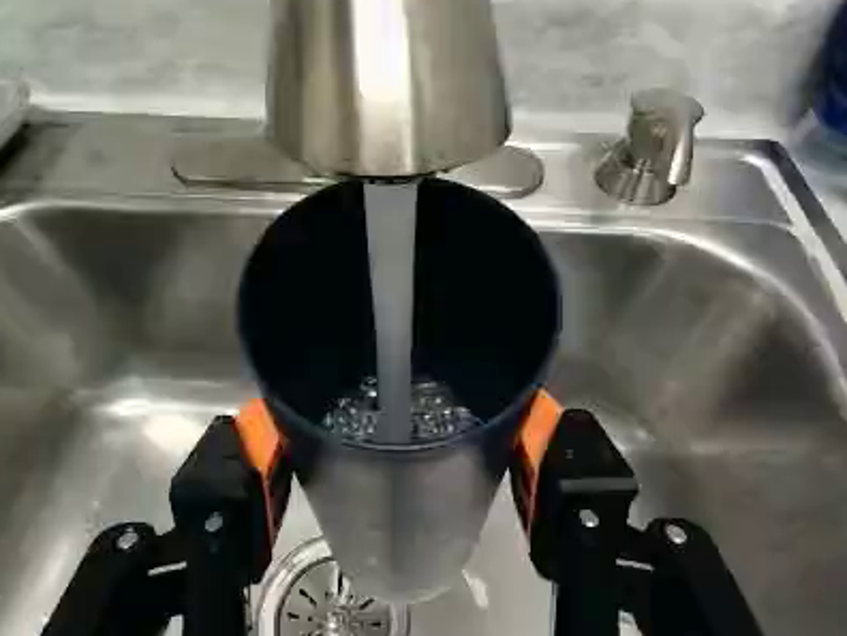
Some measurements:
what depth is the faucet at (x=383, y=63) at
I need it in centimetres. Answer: It's 9.2 cm away.
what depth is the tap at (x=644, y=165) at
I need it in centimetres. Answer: It's 31.6 cm away.
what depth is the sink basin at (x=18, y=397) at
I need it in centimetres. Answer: It's 37.0 cm away.
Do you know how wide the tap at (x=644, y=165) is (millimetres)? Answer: About 39 mm.
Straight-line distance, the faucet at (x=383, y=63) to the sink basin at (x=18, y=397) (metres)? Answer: I'd say 0.408 m.
